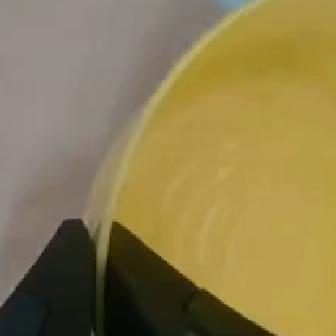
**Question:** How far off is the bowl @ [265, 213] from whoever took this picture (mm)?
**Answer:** Roughly 162 mm from the viewpoint.

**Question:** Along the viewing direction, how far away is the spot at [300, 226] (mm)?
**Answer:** The depth is 168 mm.

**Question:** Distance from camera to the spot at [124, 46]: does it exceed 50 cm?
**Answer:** No.

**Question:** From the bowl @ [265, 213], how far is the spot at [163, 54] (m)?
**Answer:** About 0.280 m.

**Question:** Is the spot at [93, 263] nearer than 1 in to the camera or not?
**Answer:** No.

